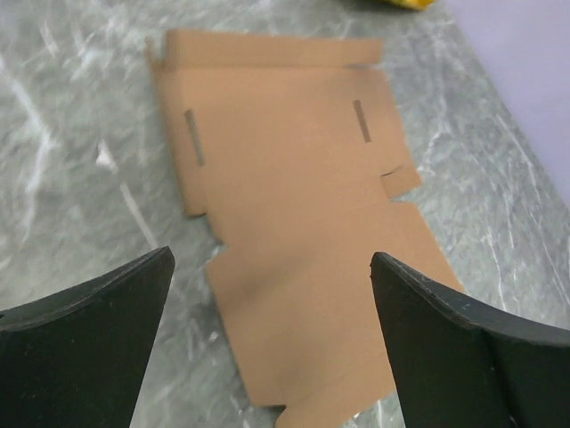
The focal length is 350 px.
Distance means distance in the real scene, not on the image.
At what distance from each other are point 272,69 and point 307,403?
324 mm

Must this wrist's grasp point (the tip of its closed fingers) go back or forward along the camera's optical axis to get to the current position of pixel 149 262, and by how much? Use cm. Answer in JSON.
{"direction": "back", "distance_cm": 2.3}

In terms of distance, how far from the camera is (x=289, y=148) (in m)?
0.350

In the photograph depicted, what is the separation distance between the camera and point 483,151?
0.502 meters

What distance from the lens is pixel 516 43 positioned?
0.567 meters

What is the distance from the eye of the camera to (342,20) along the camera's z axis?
1.482 feet

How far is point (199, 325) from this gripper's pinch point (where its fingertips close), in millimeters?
143

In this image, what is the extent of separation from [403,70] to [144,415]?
1.598 feet

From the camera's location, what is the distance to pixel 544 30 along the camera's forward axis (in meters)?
0.535

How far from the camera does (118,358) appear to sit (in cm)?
10.4

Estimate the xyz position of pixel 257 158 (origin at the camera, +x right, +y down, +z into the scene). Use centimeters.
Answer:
(-2.5, -5.5, 33.0)

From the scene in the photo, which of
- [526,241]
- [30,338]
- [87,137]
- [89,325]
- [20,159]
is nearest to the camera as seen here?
[30,338]

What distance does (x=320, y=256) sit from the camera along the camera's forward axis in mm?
328

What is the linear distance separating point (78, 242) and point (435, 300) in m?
0.240

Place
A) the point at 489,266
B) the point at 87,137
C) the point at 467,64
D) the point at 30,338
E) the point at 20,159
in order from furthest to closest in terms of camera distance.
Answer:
1. the point at 467,64
2. the point at 489,266
3. the point at 87,137
4. the point at 20,159
5. the point at 30,338

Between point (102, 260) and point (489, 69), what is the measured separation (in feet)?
2.161

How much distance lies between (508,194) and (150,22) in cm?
50.3

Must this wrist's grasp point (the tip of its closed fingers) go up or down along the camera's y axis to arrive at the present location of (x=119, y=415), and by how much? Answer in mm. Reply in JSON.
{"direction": "down", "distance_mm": 43}

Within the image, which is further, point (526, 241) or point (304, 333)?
point (526, 241)

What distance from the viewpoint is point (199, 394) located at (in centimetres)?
24.9

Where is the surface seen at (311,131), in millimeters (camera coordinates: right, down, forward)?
(29, -90, 369)

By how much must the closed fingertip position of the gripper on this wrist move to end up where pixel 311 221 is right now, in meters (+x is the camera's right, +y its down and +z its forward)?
(0.032, -0.013, 0.186)

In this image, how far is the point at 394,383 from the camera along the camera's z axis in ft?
1.052

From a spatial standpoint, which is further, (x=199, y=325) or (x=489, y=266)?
(x=489, y=266)

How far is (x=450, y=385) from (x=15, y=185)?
0.281 m

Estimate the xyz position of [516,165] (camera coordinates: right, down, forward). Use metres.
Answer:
(0.358, -0.078, 0.531)

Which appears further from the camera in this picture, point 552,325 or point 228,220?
point 552,325
